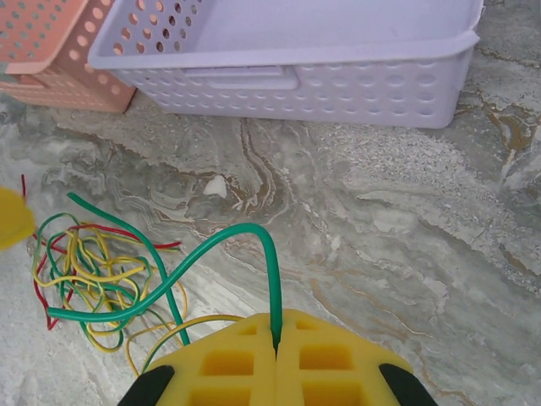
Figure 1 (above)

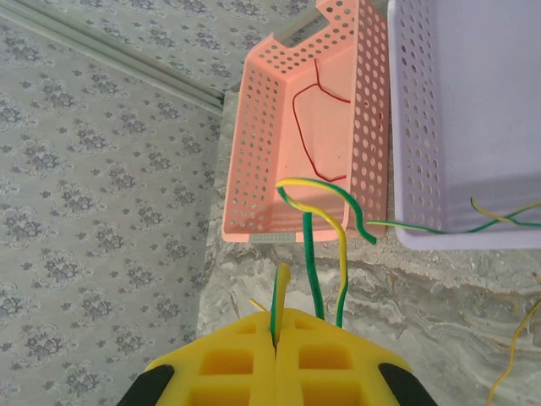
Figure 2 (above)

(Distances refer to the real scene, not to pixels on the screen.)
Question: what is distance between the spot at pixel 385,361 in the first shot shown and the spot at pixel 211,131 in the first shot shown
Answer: 0.247 m

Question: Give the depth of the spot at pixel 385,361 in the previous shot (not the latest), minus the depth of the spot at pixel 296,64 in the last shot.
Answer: -0.443 m

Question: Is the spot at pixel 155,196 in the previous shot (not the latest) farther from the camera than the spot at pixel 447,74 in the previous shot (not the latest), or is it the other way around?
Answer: the spot at pixel 155,196 in the previous shot (not the latest)

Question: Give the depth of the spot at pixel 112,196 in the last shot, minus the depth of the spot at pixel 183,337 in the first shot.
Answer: 0.388 m

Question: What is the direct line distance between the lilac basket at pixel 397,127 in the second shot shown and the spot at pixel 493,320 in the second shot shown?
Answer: 0.177 m

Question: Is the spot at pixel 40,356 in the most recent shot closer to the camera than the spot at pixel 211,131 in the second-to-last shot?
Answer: no

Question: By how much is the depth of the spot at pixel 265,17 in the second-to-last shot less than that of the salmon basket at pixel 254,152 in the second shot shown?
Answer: 0.195 m

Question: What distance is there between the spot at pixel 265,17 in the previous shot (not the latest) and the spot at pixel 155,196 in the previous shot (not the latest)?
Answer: 0.191 m

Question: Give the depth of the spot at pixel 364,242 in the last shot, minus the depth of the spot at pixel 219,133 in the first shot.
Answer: 0.097 m

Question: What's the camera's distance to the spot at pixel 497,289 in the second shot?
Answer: 0.269 m

